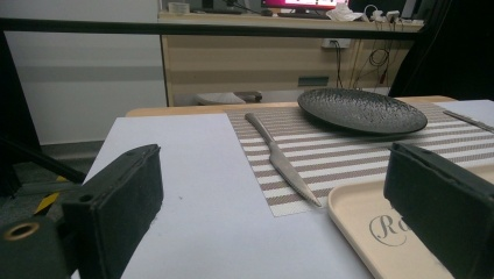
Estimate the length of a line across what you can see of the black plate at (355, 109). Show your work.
True size ~ 20.0 cm
Opposite edges: (298, 99), (426, 122)
Size in the image = sqrt((426 - 298)**2 + (122 - 99)**2) = 130 px
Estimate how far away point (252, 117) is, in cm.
41.0
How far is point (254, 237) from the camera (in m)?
0.206
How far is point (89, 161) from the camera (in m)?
1.377
